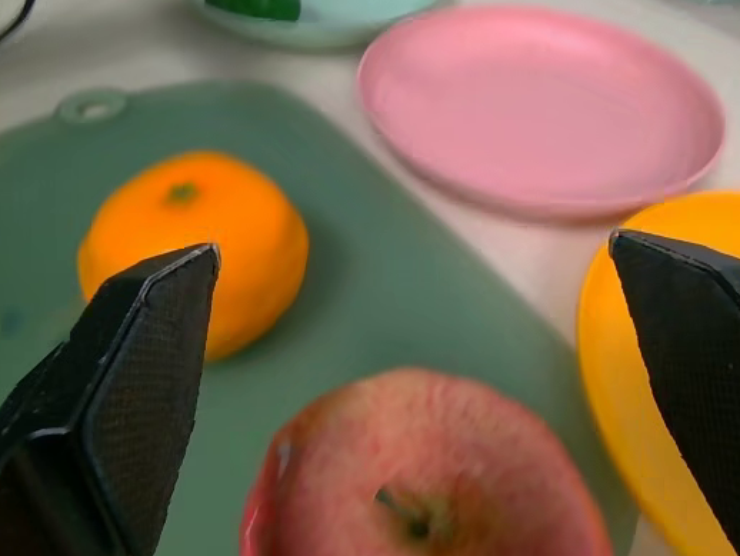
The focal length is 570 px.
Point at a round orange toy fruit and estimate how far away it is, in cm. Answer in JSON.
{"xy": [193, 197], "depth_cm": 18.3}
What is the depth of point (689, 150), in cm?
28.6
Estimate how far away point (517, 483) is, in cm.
11.5
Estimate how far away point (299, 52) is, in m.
0.374
